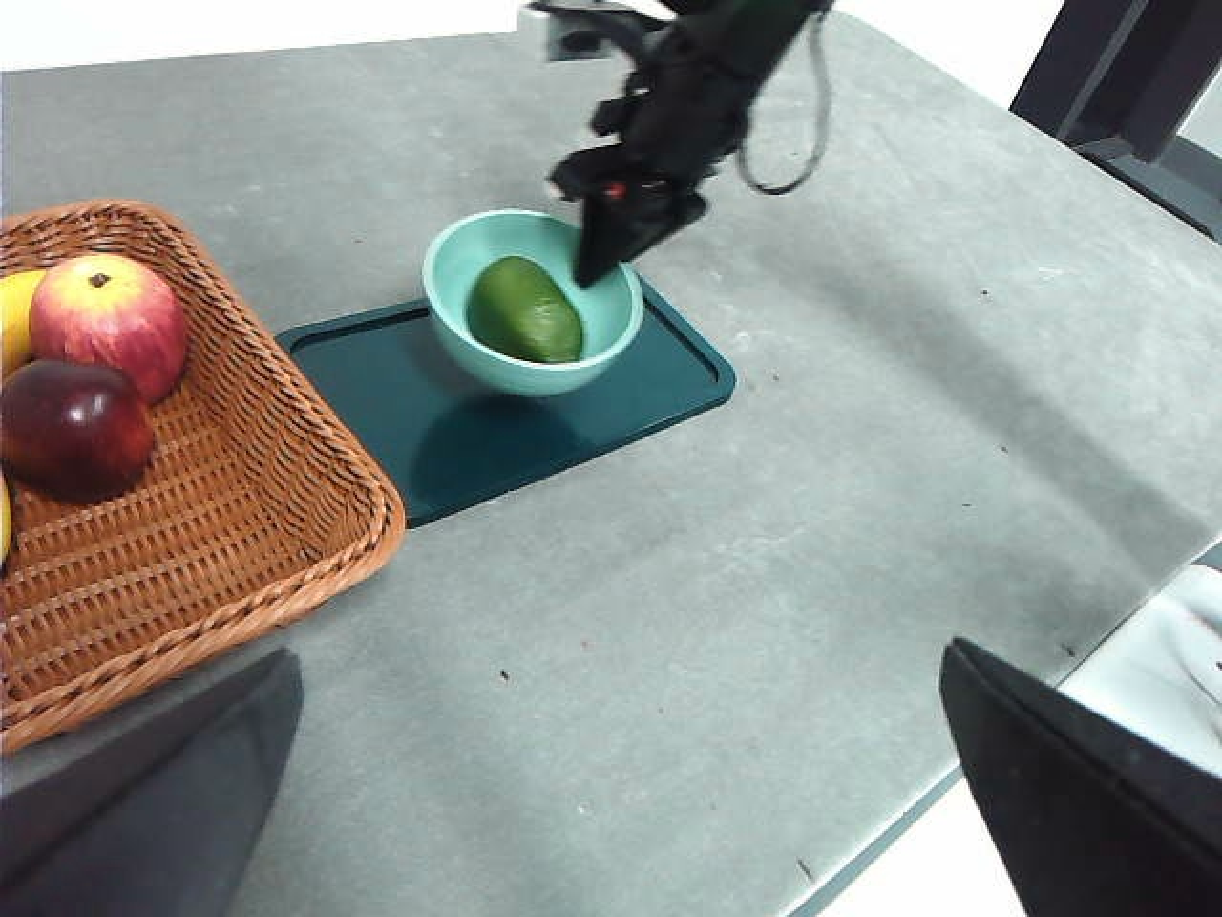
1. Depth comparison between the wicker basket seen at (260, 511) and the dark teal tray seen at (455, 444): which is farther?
dark teal tray
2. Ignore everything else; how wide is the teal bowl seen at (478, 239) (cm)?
12.3
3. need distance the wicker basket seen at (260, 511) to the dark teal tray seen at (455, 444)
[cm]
11.3
